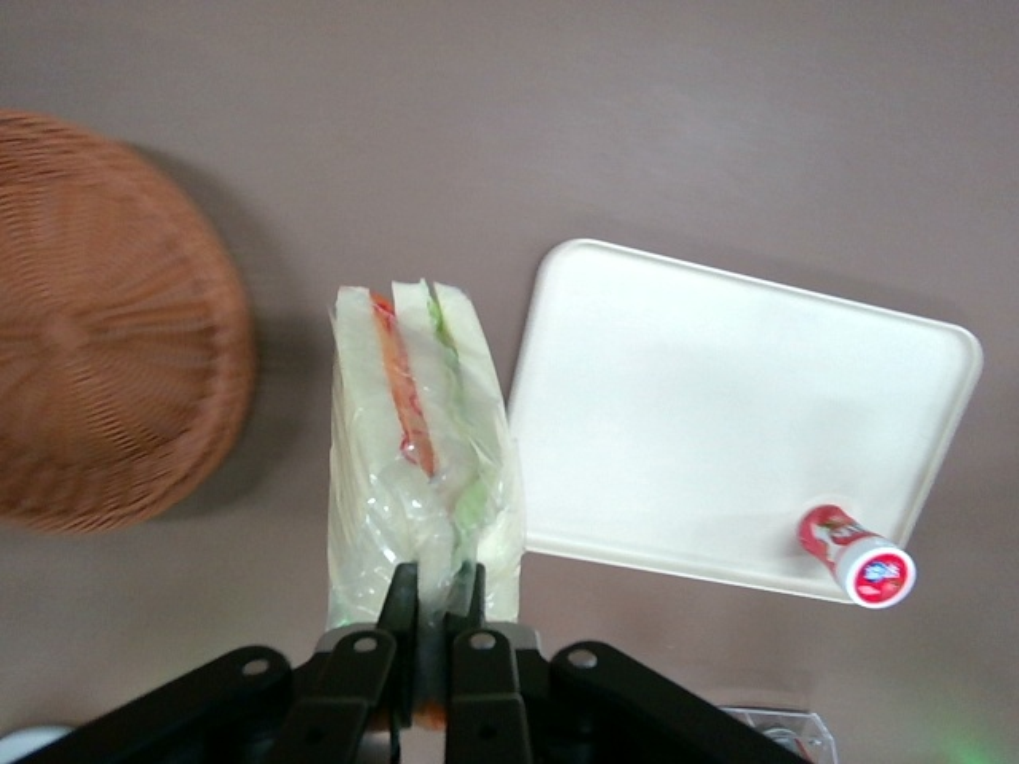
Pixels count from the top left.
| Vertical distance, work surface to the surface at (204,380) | 2.0 centimetres |
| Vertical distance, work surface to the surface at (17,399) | 1.6 centimetres |
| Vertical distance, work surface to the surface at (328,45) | 0.0 centimetres |
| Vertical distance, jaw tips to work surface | 34.4 centimetres |
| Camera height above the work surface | 48.8 centimetres |
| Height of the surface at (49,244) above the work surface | 1.6 centimetres |
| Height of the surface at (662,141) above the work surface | 0.0 centimetres |
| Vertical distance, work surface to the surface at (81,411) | 1.7 centimetres |
